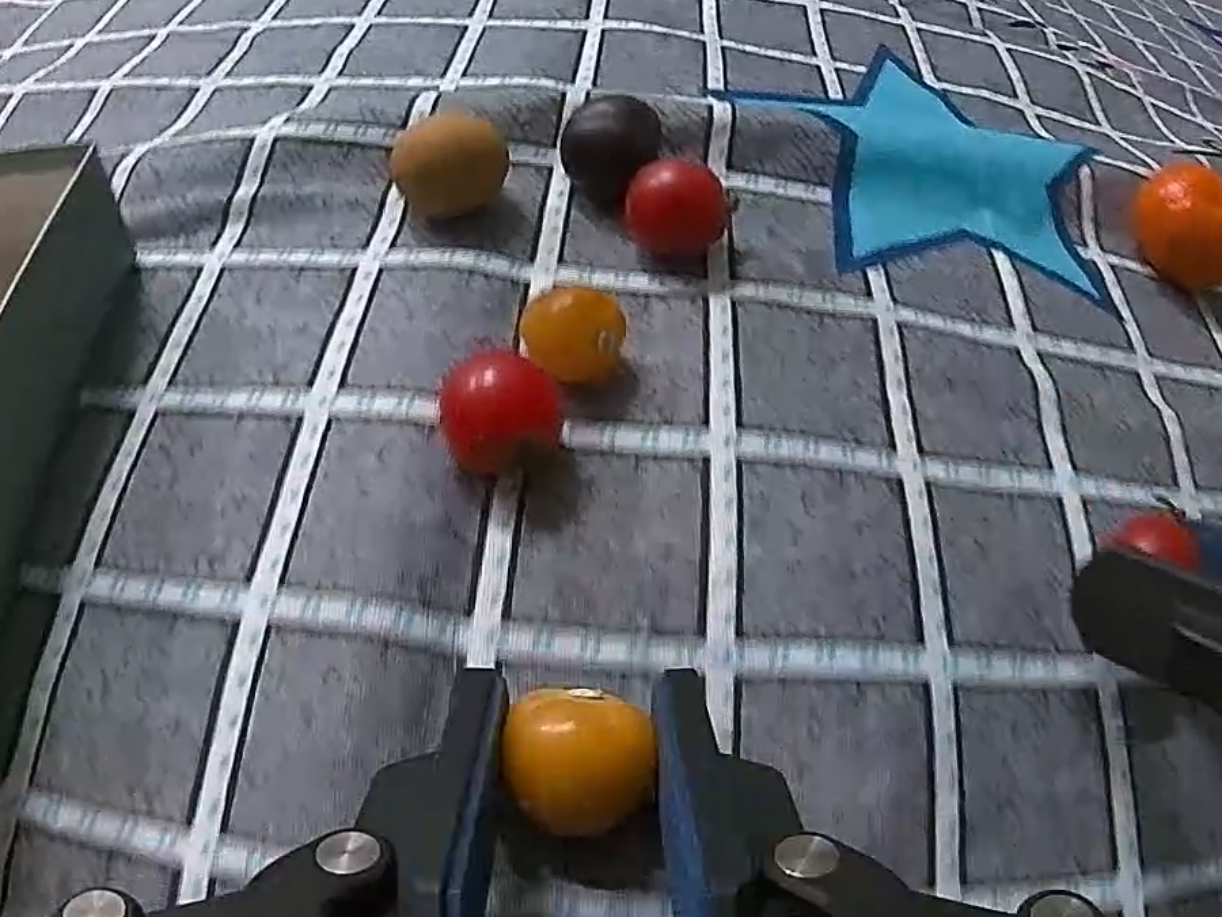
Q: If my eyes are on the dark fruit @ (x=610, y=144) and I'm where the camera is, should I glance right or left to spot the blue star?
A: right
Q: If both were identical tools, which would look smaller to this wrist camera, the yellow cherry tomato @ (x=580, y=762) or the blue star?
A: the blue star
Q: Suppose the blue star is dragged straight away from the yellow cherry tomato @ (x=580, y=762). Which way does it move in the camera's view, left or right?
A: right
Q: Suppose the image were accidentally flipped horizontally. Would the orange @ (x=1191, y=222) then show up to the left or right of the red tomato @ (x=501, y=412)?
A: left
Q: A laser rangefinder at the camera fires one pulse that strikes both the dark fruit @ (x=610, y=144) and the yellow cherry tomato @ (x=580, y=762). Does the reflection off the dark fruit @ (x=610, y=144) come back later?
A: yes
